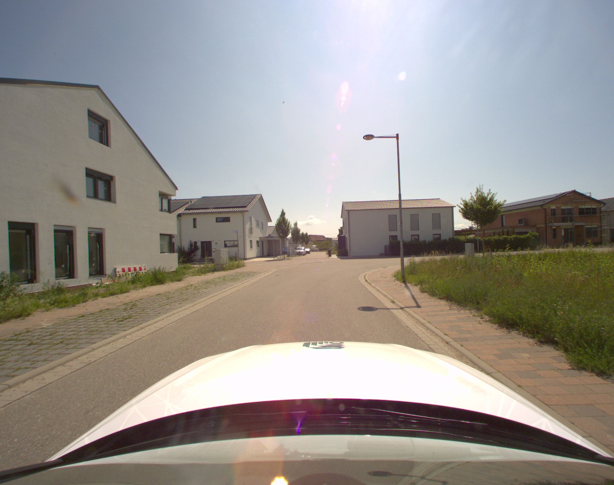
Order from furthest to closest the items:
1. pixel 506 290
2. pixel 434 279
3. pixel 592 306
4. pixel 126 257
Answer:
1. pixel 126 257
2. pixel 434 279
3. pixel 506 290
4. pixel 592 306

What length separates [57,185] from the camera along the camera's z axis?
10999mm

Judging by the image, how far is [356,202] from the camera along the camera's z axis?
3691cm

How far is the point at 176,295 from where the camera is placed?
826 cm

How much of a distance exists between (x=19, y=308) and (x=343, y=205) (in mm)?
34743

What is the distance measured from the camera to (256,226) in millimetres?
36229

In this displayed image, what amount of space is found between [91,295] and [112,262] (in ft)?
20.9

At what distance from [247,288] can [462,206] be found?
20746 mm

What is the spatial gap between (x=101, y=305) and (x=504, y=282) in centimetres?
1036

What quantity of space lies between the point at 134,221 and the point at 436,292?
52.6ft

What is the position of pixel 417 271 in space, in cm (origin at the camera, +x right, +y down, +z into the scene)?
(500, 131, 1107)

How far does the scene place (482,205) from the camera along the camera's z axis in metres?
20.3

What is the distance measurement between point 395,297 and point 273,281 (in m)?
5.99

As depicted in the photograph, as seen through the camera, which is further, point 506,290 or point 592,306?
point 506,290

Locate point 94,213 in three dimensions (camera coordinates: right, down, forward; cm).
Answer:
(-1010, -136, 1257)

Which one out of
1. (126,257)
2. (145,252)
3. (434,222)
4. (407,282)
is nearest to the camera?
(407,282)

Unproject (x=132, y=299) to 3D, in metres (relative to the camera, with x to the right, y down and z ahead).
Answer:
(-5.12, 1.66, 7.67)

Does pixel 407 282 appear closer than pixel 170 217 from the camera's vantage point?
Yes

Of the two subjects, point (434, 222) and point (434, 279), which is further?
point (434, 222)

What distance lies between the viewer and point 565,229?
111ft

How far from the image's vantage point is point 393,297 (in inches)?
287

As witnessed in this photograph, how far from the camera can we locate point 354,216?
32715 mm

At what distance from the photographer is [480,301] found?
490cm
